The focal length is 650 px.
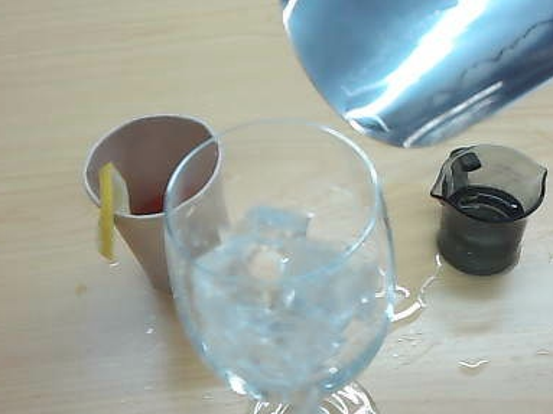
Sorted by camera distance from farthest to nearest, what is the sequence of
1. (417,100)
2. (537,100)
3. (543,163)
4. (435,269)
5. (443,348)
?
1. (537,100)
2. (543,163)
3. (435,269)
4. (443,348)
5. (417,100)

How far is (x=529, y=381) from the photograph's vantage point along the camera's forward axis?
13.87 inches

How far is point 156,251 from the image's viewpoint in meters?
0.37

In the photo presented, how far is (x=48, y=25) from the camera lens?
615 millimetres

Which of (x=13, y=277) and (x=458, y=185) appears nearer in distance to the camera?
(x=458, y=185)

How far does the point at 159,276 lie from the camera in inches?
15.63

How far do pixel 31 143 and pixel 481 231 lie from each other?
1.129 ft

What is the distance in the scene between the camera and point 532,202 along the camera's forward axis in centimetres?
36.3

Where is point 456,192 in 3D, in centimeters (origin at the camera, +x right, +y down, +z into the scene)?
(11.1, -0.9, 39.6)

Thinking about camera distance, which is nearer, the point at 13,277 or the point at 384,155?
the point at 13,277

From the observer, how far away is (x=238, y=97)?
1.724ft

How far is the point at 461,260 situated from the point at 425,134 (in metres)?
0.23

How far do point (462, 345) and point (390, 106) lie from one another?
0.23 meters

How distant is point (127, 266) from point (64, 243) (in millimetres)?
51

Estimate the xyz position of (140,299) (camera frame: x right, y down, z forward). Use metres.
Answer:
(-0.084, 0.057, 0.414)

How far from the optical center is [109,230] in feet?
1.10

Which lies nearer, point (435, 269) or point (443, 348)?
point (443, 348)

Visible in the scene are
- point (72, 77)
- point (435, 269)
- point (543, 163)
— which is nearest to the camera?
point (435, 269)

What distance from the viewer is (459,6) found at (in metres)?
0.18

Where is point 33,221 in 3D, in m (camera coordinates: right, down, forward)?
(-0.166, 0.010, 0.465)

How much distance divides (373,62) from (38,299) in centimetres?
31.1

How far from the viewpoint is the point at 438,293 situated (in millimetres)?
393
